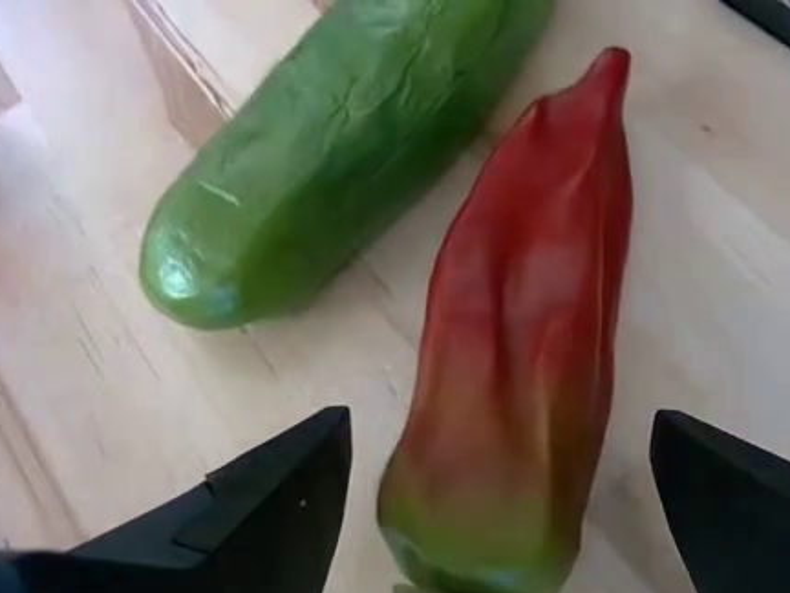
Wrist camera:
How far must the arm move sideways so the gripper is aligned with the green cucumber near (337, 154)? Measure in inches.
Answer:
Left by 1.4 in
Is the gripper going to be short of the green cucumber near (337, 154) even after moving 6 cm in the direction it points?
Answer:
No
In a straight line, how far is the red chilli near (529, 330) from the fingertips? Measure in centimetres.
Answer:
Approximately 2.1 cm
